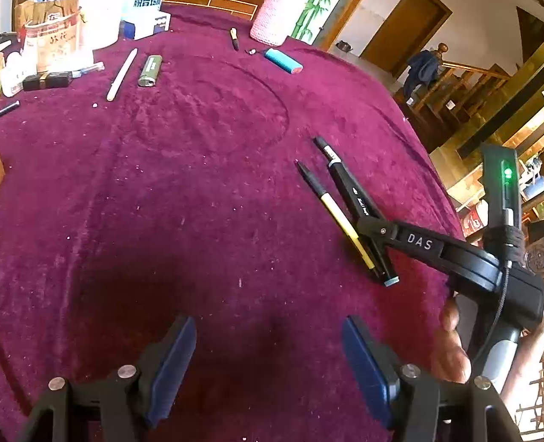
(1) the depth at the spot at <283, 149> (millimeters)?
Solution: About 276 mm
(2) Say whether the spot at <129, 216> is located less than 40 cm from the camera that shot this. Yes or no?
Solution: Yes
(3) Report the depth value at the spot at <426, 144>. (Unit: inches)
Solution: About 91.2 in
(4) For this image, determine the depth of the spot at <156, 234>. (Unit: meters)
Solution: About 0.171 m
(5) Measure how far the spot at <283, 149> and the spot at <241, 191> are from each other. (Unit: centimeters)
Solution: About 8.5 cm
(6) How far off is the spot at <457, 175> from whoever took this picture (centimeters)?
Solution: About 169.5 cm
